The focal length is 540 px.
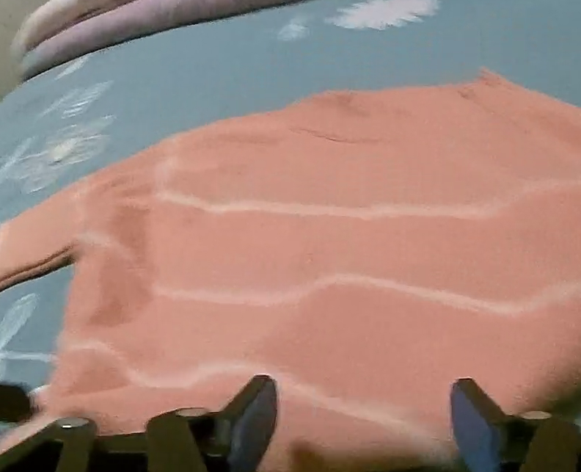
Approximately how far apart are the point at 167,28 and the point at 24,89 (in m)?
0.424

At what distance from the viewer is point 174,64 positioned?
81.5cm

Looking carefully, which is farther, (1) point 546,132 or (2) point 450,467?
(1) point 546,132

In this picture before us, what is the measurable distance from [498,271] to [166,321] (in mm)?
202

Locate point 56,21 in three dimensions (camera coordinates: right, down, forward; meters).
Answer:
(-0.623, -0.555, 1.258)

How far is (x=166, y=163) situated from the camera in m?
0.505

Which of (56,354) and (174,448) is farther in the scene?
(56,354)

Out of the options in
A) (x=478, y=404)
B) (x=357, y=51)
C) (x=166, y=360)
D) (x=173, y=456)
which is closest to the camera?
(x=173, y=456)

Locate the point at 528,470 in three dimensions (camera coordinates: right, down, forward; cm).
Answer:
(3.6, 3.6, 7.2)

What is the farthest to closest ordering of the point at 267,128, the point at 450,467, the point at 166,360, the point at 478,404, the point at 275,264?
the point at 267,128, the point at 275,264, the point at 166,360, the point at 450,467, the point at 478,404

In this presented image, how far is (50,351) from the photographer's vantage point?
365mm

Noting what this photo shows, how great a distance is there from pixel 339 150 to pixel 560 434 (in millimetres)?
363

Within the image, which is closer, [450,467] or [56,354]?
[450,467]

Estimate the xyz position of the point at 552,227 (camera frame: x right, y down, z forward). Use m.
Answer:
(0.144, -0.006, 0.278)

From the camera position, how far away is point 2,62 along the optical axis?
181.1 cm

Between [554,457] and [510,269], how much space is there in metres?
0.208

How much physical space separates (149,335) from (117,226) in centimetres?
14.4

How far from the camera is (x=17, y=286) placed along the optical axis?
450mm

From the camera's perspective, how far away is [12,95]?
3.977 ft

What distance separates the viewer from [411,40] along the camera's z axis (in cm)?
58.7

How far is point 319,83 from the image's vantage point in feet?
1.841

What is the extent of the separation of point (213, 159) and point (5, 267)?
0.734 feet

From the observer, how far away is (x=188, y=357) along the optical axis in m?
0.306
